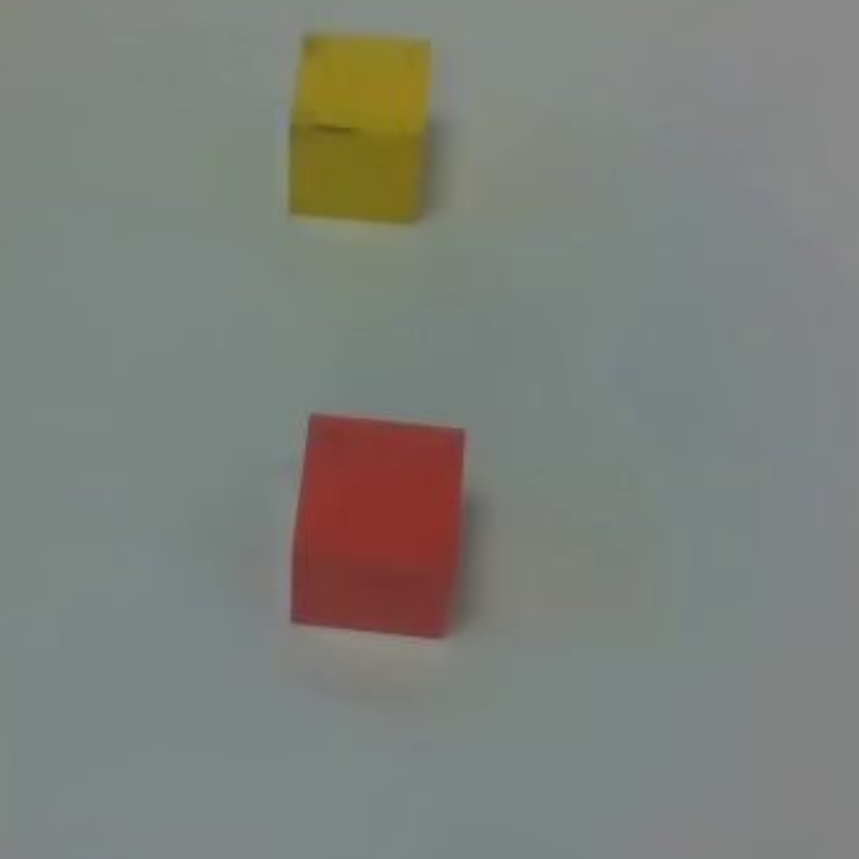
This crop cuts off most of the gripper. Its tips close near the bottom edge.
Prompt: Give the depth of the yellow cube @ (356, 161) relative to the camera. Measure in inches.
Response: 18.2 in

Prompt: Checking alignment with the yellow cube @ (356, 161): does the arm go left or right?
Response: right

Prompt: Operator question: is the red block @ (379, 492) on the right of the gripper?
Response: yes

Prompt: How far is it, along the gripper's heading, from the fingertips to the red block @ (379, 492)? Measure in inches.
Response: 9.6 in

